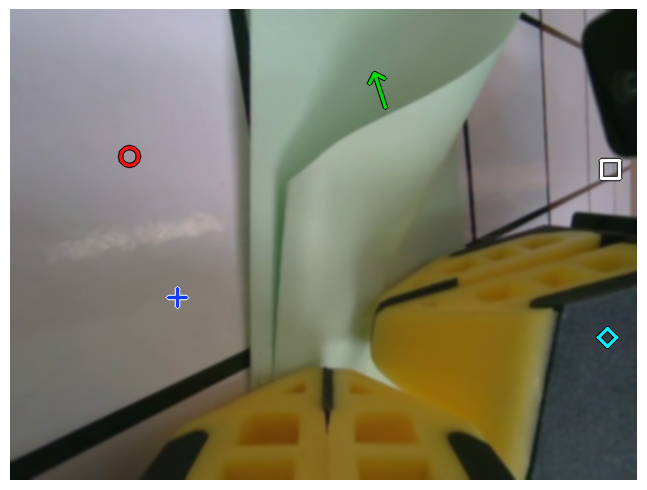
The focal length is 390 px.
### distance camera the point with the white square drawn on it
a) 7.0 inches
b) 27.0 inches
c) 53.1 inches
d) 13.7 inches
d)

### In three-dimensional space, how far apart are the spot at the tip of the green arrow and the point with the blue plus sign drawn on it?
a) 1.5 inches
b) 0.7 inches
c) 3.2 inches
c)

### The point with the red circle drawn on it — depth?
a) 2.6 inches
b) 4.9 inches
a)

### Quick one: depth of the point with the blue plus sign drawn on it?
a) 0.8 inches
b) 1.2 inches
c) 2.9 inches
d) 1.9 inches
c)

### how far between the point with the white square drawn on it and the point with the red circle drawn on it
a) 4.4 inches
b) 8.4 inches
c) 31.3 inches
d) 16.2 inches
d)

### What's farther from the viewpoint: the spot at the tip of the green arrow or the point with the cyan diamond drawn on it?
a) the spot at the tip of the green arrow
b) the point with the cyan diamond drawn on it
a)

